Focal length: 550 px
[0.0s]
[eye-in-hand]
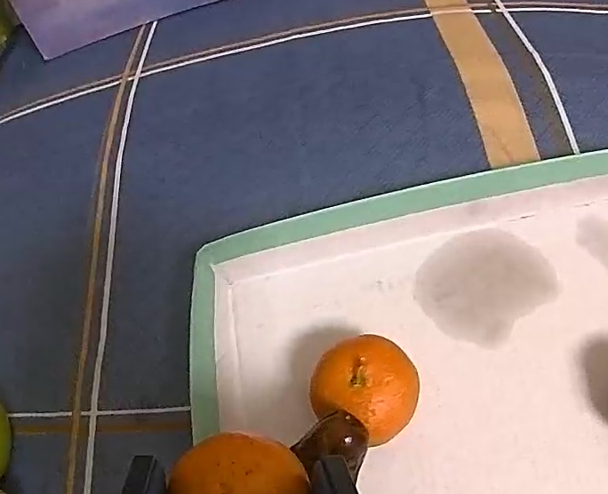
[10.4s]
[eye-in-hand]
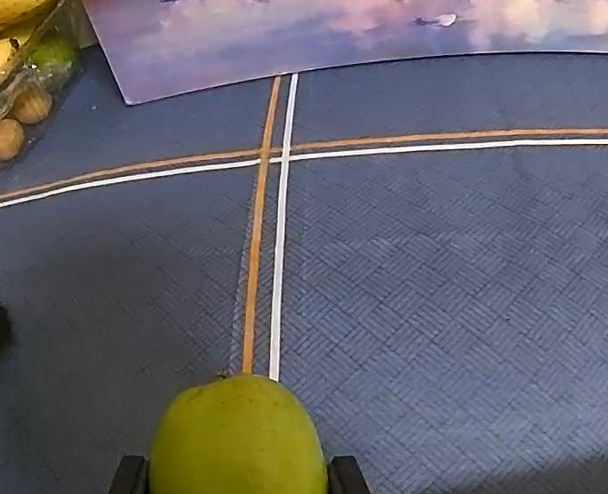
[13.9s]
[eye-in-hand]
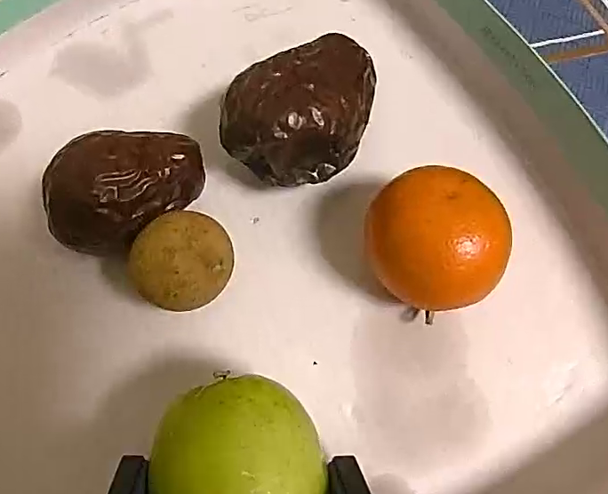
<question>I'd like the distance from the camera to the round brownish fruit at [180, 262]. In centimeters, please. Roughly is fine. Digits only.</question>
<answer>13</answer>
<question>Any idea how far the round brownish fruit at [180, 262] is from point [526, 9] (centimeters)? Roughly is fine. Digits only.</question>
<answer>16</answer>
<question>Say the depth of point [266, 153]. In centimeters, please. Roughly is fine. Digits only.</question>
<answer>13</answer>
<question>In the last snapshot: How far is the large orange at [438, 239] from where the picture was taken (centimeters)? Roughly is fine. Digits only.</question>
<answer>12</answer>
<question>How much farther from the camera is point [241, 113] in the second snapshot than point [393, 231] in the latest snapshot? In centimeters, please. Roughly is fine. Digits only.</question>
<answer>15</answer>
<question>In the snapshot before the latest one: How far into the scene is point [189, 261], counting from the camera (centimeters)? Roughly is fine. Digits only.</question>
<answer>22</answer>
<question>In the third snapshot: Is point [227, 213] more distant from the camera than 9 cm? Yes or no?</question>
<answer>Yes.</answer>
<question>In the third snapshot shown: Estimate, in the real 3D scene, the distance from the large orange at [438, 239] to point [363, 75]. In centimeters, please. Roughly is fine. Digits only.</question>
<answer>6</answer>
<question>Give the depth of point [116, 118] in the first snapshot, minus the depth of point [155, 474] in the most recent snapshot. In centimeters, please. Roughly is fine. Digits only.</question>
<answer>22</answer>
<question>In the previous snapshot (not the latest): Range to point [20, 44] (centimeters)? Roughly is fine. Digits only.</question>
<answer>28</answer>
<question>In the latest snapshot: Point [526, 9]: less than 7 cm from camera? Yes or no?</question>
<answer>No.</answer>
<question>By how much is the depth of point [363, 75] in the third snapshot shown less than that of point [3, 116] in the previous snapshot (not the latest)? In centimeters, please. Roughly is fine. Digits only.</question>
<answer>14</answer>
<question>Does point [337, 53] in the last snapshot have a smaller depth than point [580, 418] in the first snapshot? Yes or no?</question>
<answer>Yes.</answer>
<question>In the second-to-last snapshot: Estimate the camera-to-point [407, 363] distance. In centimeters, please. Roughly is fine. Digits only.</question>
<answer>17</answer>
